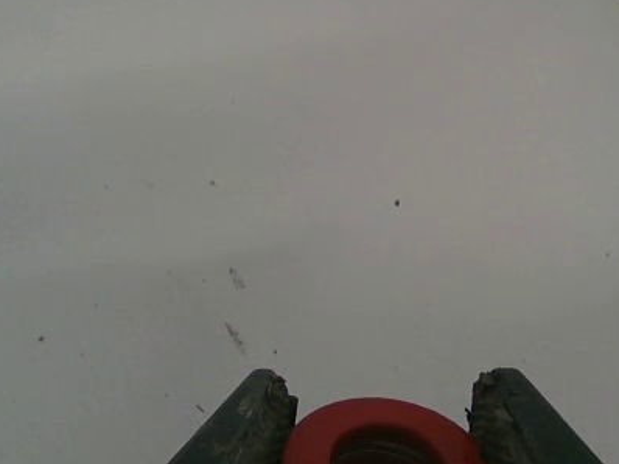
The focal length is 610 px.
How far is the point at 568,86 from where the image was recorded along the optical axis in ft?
1.059

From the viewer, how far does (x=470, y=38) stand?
0.341 metres

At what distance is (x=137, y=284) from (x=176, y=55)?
0.134 m

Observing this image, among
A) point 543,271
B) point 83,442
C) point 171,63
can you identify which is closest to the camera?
point 83,442

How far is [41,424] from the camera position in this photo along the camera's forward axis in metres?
0.196

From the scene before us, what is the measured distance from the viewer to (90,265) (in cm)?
23.0

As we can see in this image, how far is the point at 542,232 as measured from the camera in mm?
258

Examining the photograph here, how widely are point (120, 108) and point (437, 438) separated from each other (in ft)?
0.767

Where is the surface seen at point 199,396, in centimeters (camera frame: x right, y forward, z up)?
(-3.5, 20.4, -5.3)

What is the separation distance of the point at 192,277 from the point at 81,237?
1.78 inches

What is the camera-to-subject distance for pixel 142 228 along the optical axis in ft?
0.794

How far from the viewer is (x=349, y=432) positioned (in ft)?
0.299

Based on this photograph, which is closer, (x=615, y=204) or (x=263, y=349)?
(x=263, y=349)

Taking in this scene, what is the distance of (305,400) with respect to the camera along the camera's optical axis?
20.6 cm

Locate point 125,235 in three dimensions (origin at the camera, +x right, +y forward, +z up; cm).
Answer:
(-7.0, 23.9, -0.1)

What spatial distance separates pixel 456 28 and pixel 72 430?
0.282 metres

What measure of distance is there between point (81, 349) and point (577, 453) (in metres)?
0.180

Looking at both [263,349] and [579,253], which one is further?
[579,253]

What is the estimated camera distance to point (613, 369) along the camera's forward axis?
0.221 meters

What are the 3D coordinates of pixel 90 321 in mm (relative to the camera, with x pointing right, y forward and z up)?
(-74, 217, -30)

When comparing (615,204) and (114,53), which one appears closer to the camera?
(615,204)

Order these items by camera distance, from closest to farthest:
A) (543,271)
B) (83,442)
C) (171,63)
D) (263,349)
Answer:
(83,442) → (263,349) → (543,271) → (171,63)

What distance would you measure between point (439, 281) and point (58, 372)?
5.42 inches
